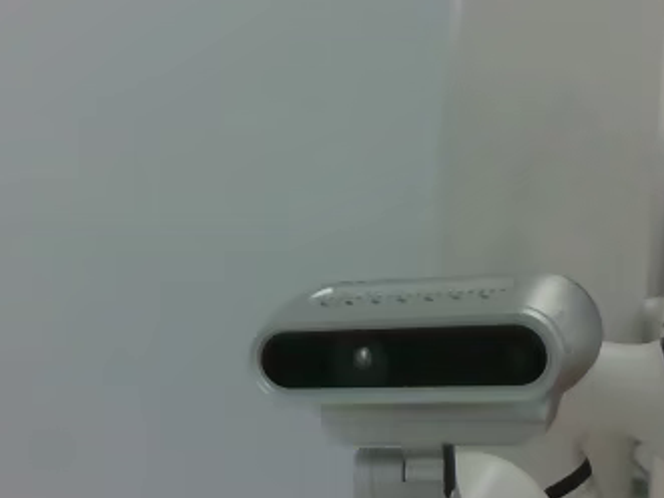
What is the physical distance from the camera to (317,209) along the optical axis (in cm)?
74.6

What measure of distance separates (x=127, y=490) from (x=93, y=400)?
0.058 m

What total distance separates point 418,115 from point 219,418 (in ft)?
0.724

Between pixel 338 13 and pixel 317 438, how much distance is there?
261mm

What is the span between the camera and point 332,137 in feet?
2.455

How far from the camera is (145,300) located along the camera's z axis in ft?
2.455

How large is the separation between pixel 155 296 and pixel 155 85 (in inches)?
5.19

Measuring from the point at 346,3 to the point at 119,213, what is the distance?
0.192 meters

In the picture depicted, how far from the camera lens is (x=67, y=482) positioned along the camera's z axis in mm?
742

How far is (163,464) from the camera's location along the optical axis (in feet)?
2.426

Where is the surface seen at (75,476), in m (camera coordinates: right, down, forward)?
(-0.156, 0.139, 0.742)

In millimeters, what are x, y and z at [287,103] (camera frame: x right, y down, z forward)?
(-27, -90, 751)

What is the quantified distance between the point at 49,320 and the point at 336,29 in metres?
0.253

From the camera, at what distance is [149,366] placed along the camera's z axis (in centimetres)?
74.5

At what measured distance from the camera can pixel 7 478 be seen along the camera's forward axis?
2.445ft

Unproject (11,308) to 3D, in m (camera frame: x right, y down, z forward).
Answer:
(-0.200, 0.037, 0.754)

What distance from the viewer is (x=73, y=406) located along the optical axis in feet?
2.447

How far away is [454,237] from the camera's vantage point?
77.1 cm
